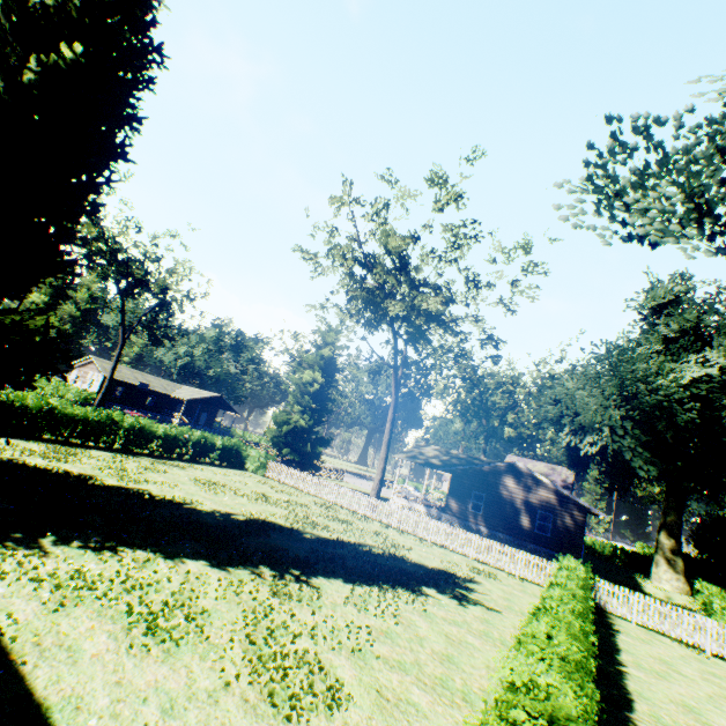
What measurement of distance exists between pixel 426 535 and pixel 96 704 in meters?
20.0

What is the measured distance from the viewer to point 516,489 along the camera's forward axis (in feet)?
96.0

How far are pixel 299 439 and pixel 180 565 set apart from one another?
92.4 ft

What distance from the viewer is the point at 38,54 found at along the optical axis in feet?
41.6

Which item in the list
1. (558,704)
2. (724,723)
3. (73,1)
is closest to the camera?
(558,704)

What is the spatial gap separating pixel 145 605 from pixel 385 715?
4932 millimetres

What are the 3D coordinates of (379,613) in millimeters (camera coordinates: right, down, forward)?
(449, 6731, 9951)

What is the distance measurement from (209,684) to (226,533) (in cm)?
785

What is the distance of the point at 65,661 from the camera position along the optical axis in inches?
212

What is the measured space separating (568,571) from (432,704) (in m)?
11.0

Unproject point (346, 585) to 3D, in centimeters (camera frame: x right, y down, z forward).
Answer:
(-52, 691, 1150)

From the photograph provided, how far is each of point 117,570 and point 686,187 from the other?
621 inches

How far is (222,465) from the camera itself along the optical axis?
3009cm

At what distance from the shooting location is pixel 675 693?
10.5 metres

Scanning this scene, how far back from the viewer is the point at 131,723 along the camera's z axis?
4693 mm

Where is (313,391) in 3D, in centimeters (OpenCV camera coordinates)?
(-495, 288, 3729)

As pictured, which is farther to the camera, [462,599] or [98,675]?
[462,599]

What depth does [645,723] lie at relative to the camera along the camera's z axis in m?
8.34

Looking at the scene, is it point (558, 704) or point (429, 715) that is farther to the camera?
point (429, 715)

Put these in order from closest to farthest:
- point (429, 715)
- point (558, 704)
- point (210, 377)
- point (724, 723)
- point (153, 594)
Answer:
point (558, 704) < point (429, 715) < point (153, 594) < point (724, 723) < point (210, 377)

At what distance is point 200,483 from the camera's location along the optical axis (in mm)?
20415

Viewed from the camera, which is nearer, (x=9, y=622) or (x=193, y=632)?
(x=9, y=622)

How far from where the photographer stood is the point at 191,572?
9.34m
